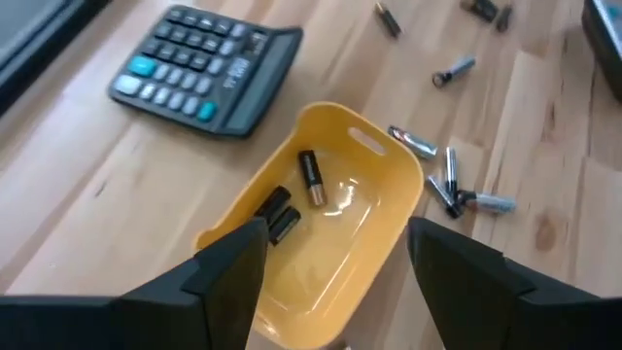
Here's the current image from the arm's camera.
Q1. If you flipped this picture across its vertical axis, on which side of the battery located at [424, 150] would the dark calculator be: left or right?
A1. right

Q2. Splitting the photo into two halves along a vertical line through the gripper, is the dark calculator missing from the left or right part?
A2. right

Q3. To push the battery located at [424, 150] off the nearer of the photo's left and right edges, which side of it do I poke, right or left?
A3. left

